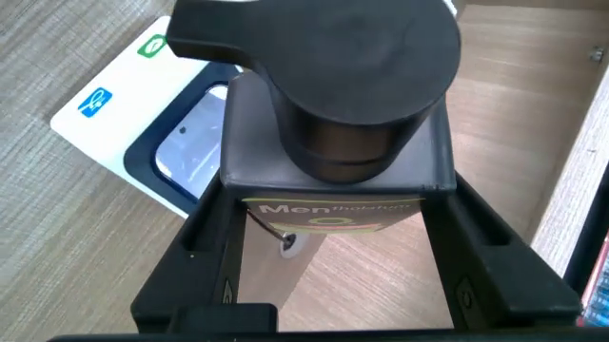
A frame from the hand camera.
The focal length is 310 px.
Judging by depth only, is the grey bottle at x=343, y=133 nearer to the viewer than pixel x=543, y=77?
Yes.
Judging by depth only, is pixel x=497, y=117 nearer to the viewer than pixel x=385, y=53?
No.
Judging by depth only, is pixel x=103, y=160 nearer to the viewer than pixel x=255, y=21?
No.
